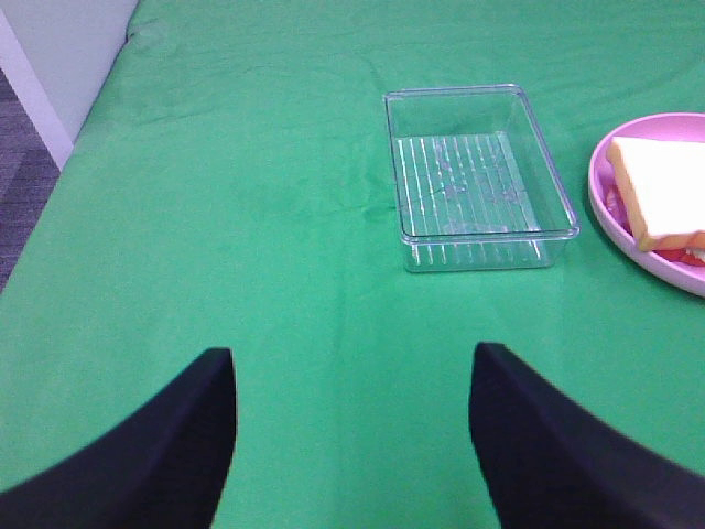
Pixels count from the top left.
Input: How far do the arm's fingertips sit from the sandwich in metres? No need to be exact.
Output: Roughly 0.40 m.
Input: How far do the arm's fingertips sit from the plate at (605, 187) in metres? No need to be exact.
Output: Roughly 0.43 m.
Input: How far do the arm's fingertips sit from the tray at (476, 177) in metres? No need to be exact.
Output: Roughly 0.42 m.
